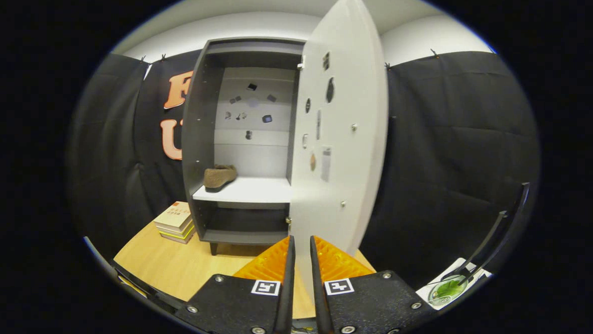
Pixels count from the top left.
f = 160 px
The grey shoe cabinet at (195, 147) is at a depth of 18.8 in.
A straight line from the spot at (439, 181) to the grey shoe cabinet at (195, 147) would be 46.5 in long.
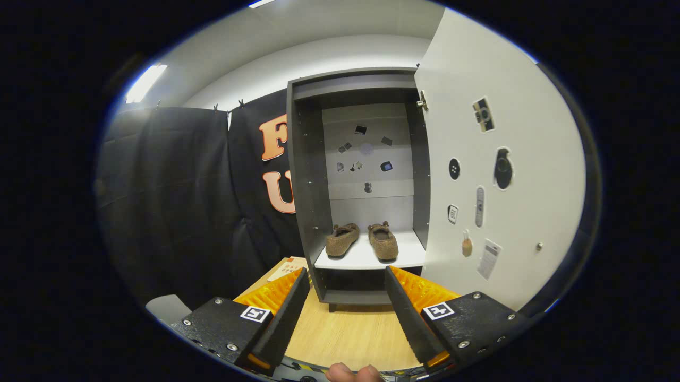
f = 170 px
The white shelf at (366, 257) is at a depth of 19.4 in.
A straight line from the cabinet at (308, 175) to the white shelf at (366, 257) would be 13.2 in long.
